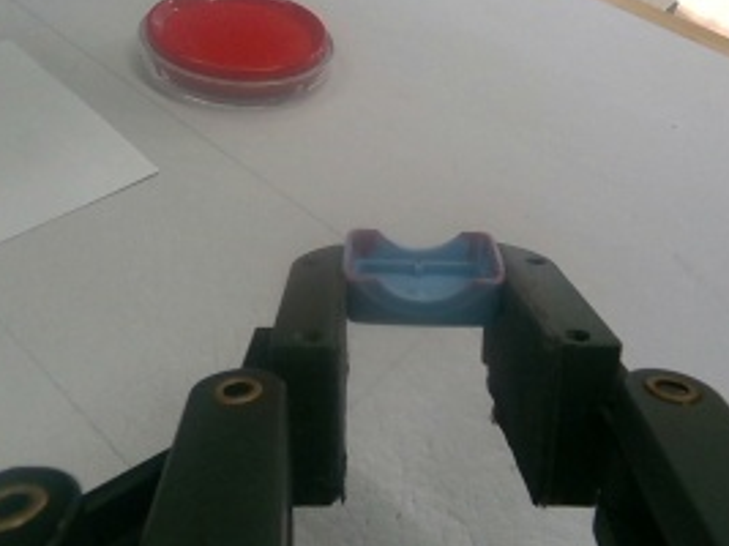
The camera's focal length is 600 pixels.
Query: Check which of point (561, 427) and point (154, 230) is farther from the camera.
[A] point (154, 230)
[B] point (561, 427)
Result: A
Query: Range to point (77, 34)?
[A] 251 mm
[B] 519 mm
Result: A
Query: So which is further, point (170, 4) or point (572, 6)?
[A] point (170, 4)
[B] point (572, 6)
Result: B
Query: Under 200 mm from the camera, point (574, 135)?
[A] No
[B] Yes
Result: A
Query: How far does the camera sit from point (140, 318)?
[A] 159 mm
[B] 258 mm
[C] 99 mm
Result: A
